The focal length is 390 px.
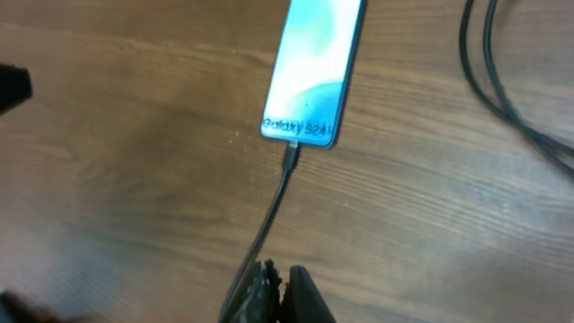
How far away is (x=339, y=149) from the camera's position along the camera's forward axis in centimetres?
32.6

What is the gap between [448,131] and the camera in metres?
0.286

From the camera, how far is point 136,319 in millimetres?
411

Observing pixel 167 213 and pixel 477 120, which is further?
pixel 167 213

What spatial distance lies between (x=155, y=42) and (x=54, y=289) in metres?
0.329

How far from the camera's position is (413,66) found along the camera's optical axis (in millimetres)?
305

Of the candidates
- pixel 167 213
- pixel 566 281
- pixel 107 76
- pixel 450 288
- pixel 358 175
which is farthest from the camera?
pixel 107 76

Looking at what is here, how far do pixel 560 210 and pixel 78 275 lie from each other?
1.594 feet

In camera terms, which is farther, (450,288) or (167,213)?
(167,213)

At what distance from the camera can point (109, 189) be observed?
1.518 feet

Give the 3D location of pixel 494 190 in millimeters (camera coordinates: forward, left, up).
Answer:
(266, -141, -19)

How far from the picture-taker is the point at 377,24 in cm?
32.6

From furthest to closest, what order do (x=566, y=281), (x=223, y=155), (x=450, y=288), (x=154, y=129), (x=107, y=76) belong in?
1. (x=107, y=76)
2. (x=154, y=129)
3. (x=223, y=155)
4. (x=450, y=288)
5. (x=566, y=281)

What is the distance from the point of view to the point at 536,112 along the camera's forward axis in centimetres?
26.0

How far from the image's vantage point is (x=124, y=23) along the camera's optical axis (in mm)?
500

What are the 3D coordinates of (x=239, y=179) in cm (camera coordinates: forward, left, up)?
(37.1, 4.5, -1.7)

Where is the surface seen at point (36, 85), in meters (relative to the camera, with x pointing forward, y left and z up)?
(0.585, 0.382, 0.116)

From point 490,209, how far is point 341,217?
0.354ft

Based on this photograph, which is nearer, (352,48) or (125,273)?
(352,48)

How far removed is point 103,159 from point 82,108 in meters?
0.092

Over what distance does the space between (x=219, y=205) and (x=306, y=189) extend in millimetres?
95

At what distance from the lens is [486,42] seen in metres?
0.281

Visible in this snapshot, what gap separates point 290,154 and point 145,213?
18.8 cm
